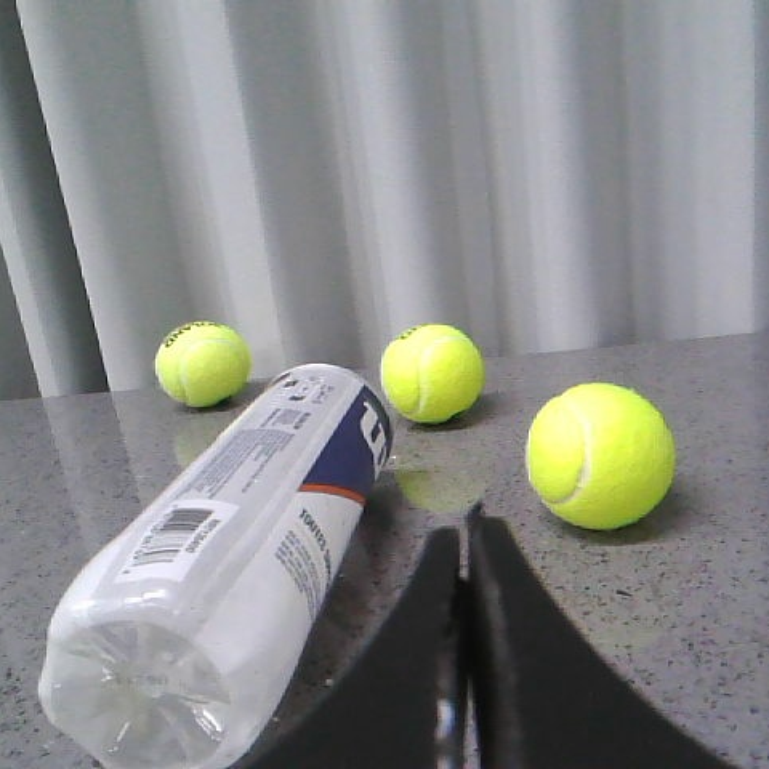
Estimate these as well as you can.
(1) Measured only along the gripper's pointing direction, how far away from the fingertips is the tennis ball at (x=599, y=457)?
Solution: 20.5 cm.
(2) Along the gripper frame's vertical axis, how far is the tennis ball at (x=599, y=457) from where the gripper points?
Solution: Down: 8.4 cm.
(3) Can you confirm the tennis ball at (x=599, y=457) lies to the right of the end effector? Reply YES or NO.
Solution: YES.
